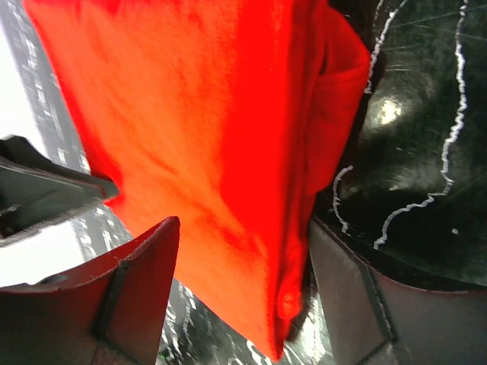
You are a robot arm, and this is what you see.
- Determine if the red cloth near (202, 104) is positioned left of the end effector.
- yes
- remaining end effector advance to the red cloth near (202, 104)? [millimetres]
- roughly 43 mm
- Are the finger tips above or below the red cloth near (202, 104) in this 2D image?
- below
